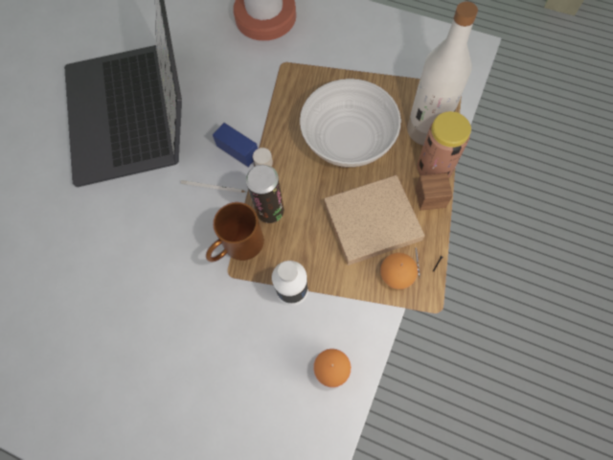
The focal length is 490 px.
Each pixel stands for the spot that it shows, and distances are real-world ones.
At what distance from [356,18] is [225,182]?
0.484 metres

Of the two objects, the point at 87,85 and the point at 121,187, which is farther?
the point at 87,85

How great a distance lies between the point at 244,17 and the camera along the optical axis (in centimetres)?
105.3

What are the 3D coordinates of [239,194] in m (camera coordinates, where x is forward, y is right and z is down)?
(0.935, -0.127, -0.069)

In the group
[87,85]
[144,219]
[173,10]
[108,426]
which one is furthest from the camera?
[173,10]

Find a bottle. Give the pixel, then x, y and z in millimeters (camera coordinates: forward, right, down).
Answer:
[290,283], at (762, -25, 83)

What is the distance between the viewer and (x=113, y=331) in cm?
84.5

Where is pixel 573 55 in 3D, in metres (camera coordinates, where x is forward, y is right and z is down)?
(2.084, 1.137, -0.745)

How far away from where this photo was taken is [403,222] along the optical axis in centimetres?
87.1

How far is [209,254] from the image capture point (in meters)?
0.817

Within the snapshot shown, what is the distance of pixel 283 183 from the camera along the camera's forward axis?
938 mm

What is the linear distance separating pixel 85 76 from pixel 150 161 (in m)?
0.268

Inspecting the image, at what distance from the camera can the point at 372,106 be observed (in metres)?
0.963

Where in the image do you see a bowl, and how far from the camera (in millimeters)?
(350, 122), 980 millimeters

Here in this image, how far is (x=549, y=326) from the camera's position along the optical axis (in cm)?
166.6

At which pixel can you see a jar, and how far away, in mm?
[444,144], 804 mm

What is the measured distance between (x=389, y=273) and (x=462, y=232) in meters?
1.085

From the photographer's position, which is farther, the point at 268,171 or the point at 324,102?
the point at 324,102

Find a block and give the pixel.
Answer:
(235, 144)

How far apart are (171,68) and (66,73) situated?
0.372m

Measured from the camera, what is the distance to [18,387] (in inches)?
32.12
